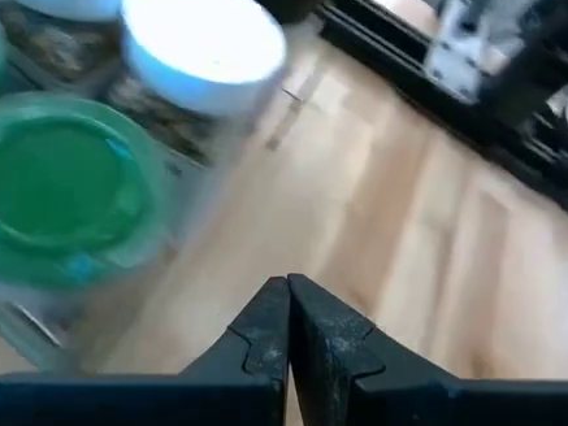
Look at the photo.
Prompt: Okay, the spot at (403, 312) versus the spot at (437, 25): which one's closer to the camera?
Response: The nearer one is the spot at (403, 312).

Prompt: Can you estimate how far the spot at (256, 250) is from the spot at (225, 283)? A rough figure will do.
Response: Estimated: 3 centimeters.

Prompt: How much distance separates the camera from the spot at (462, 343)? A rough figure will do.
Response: 29 centimeters from the camera.

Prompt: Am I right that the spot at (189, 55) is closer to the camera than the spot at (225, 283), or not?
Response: Yes.

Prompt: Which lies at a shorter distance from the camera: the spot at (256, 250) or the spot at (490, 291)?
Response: Going with the spot at (256, 250).

